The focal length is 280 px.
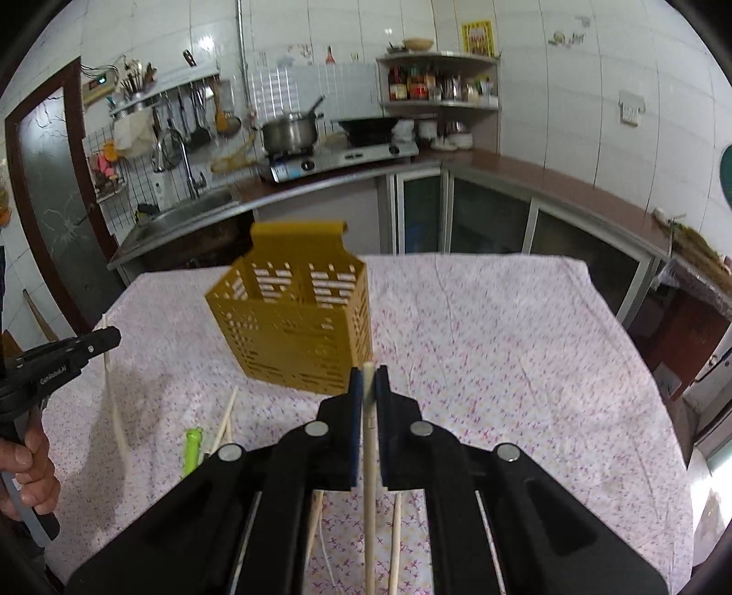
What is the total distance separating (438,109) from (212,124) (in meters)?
1.38

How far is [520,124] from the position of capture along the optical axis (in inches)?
48.34

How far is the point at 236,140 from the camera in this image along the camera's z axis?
117.5 centimetres

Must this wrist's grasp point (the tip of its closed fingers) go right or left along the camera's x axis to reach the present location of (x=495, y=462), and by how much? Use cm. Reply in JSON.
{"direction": "right", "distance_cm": 3.2}

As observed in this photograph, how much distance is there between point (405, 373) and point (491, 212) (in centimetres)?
111.7

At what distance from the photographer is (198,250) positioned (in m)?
0.95

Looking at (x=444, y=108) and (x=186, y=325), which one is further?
(x=444, y=108)

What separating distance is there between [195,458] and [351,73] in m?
1.85

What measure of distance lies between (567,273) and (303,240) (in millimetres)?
469

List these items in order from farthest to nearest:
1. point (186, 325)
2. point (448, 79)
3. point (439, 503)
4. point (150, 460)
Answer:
point (448, 79) → point (186, 325) → point (150, 460) → point (439, 503)

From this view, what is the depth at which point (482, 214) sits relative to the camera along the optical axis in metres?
1.22

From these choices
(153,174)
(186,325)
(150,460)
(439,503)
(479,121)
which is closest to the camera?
(439,503)

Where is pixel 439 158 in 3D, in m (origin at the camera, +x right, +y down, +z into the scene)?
(0.375, -0.732, 1.279)

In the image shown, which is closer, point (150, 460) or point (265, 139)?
point (150, 460)

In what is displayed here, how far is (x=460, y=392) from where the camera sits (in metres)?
0.29

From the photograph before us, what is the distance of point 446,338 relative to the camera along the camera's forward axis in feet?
1.15

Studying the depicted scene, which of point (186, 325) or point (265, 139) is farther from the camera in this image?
point (265, 139)

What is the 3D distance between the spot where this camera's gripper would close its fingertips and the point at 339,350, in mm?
121

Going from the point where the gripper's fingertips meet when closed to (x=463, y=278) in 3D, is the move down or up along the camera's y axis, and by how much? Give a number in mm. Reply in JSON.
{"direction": "up", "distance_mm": 74}

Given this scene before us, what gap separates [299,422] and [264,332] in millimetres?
104

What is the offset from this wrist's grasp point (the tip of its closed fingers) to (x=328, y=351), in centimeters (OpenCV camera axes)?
(-3.6, 0.9, 12.2)

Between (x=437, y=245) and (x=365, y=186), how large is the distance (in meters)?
0.57

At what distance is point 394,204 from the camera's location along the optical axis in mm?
1244

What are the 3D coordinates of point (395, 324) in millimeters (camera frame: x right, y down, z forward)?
(39, 32, 381)

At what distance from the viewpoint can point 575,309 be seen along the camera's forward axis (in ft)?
1.19

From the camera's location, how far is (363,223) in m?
1.28

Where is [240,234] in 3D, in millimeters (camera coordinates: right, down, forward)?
(-525, -278, 1066)
